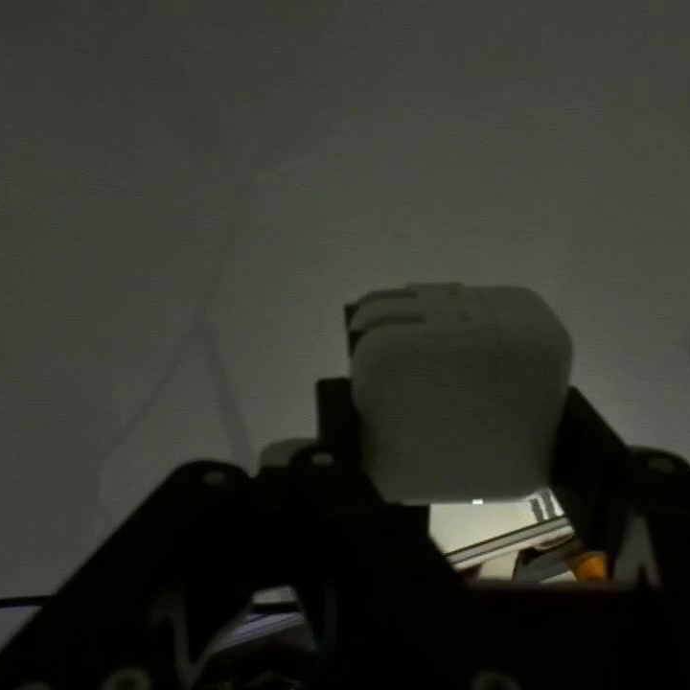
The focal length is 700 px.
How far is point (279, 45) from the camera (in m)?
0.168
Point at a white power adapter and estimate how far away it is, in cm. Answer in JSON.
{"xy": [461, 351], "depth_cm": 13.9}
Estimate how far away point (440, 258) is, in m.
0.237
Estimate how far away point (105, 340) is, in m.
0.212
